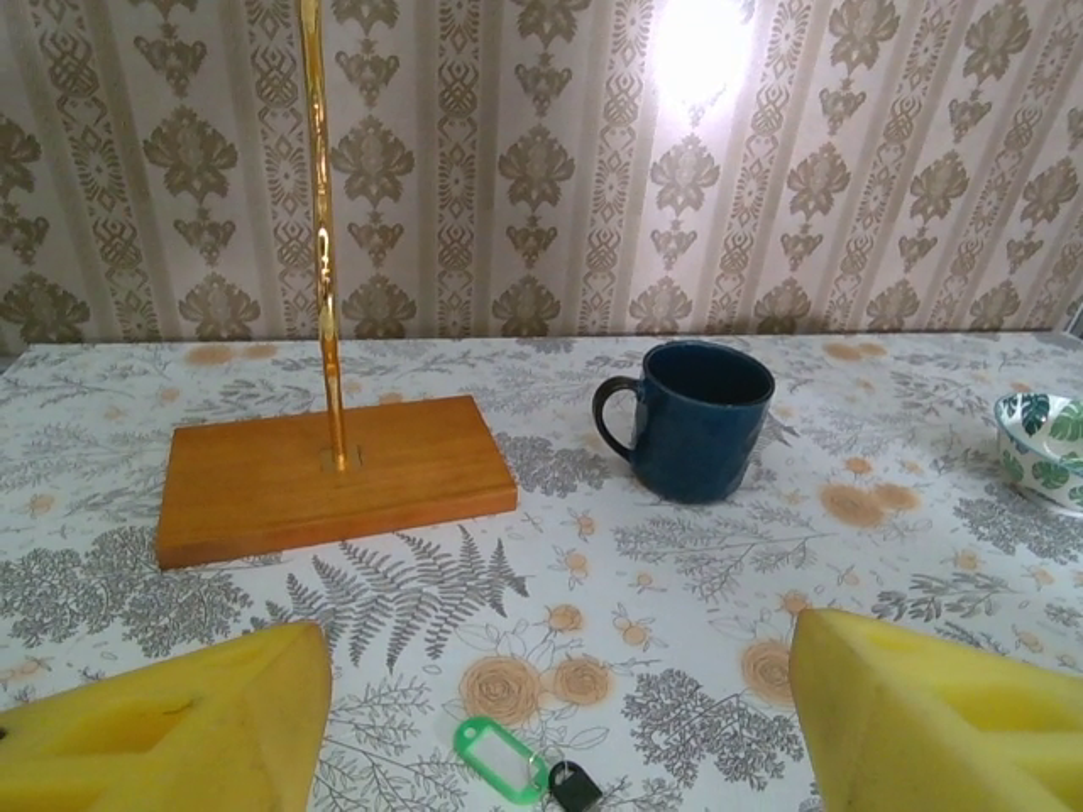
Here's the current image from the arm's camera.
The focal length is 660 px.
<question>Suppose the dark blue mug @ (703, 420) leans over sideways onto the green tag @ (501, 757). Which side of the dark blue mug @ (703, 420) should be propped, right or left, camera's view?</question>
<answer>Left.</answer>
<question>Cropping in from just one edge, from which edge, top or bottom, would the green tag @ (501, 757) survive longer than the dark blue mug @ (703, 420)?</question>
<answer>Top.</answer>
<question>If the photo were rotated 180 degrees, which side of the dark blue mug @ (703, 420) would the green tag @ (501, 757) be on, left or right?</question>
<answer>Right.</answer>
